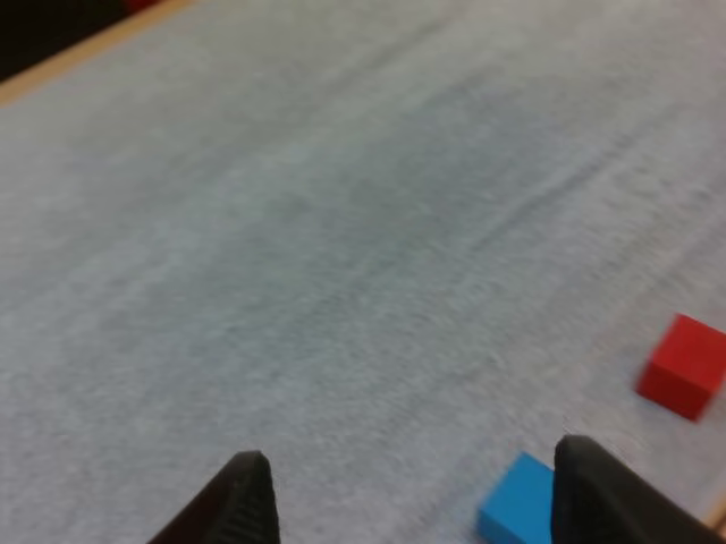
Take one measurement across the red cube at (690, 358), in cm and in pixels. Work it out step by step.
Real size ≈ 5.3 cm
Endpoints: (666, 407), (707, 326)
Size in pixels = √((707 − 666)² + (407 − 326)²) = 91 px
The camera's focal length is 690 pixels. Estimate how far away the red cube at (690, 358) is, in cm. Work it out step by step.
Distance from the camera = focal length × real size / size in pixels = 690 × 5.3 / 91 = 40.2 cm
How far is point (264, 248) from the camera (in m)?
0.520
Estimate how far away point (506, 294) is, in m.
0.474
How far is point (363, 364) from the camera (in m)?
0.452
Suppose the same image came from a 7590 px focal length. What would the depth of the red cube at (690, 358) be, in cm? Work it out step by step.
Distance from the camera = focal length × real size / size in pixels = 7590 × 5.3 / 91 = 442.1 cm
